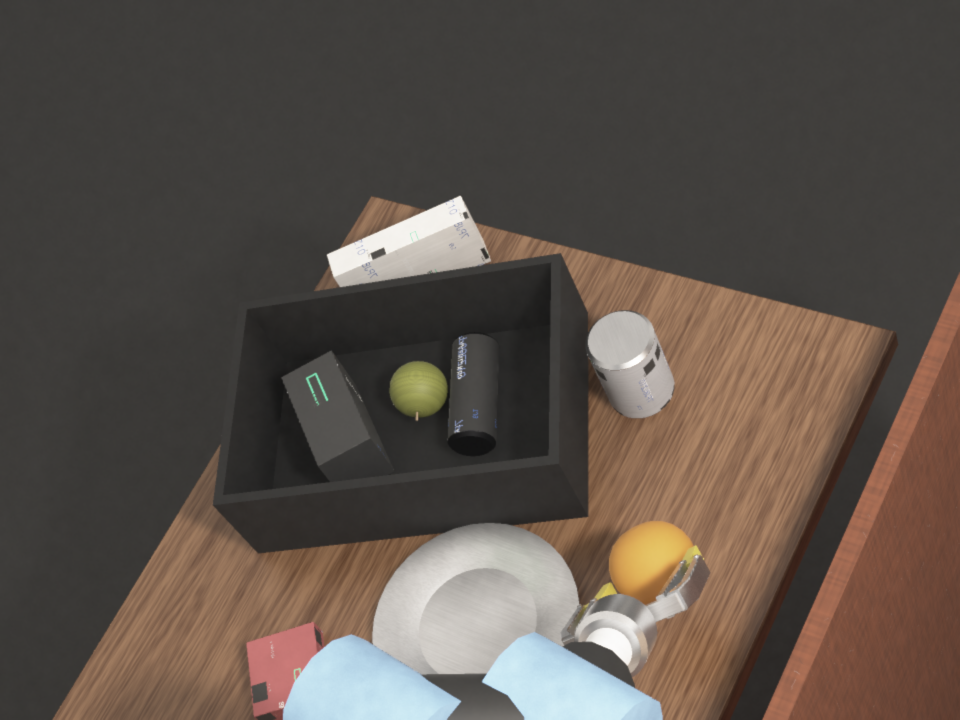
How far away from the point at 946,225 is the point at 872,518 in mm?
1214

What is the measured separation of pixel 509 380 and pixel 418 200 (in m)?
1.104

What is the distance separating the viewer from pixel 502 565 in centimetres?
178.7

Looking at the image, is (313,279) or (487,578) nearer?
(487,578)

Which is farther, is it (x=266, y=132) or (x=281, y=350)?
(x=266, y=132)

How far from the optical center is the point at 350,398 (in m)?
1.867

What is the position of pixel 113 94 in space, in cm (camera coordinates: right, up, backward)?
(-72.5, 52.5, -335.4)

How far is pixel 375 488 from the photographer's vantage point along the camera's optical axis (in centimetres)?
175.5

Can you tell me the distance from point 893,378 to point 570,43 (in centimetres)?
92.8

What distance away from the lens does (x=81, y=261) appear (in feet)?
10.288

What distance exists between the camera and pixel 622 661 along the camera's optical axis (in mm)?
1350

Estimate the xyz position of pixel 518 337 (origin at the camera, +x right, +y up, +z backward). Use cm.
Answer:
(4.4, 2.6, -194.0)

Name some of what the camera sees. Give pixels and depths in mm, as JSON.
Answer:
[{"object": "can", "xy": [630, 364], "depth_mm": 1748}]

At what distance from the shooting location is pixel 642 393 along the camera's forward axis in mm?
1792

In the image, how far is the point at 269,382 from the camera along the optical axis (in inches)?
77.33

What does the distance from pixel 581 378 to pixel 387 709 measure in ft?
2.200

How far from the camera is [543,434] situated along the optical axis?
1.861m

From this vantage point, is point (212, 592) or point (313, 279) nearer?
point (212, 592)
